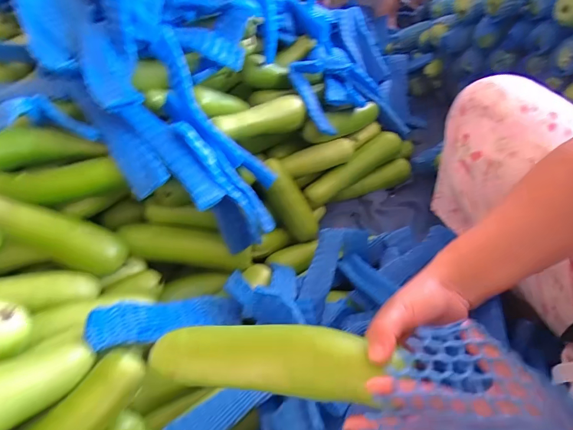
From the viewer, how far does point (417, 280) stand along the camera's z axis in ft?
1.12

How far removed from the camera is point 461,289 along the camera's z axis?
338 millimetres

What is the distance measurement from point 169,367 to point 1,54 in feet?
2.20

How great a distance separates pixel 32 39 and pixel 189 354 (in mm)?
608

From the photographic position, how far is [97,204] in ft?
1.97

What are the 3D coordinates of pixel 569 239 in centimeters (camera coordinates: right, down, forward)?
(25.8, 2.2, 32.3)

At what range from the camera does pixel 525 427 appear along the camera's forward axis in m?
0.24

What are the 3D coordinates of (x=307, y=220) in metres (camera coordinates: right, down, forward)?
(0.045, 0.010, 0.758)

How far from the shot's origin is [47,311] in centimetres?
49.6

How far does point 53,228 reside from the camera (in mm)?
556

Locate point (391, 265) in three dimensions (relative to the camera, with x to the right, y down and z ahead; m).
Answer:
(0.190, 0.091, 0.656)

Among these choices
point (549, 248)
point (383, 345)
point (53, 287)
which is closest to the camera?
point (383, 345)

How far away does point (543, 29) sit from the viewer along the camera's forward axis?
0.74 metres

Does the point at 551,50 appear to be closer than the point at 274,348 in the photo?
No

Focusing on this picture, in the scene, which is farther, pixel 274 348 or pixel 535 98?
pixel 535 98

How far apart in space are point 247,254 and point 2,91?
492mm

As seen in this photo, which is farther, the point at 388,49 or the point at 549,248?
the point at 388,49

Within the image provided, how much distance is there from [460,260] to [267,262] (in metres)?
0.43

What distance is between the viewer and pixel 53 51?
0.62 meters

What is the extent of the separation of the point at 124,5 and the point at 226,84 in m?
0.25

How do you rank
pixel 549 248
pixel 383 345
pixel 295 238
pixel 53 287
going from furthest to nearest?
pixel 295 238, pixel 53 287, pixel 549 248, pixel 383 345

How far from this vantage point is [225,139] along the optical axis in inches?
24.40

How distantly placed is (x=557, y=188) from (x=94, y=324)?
511mm
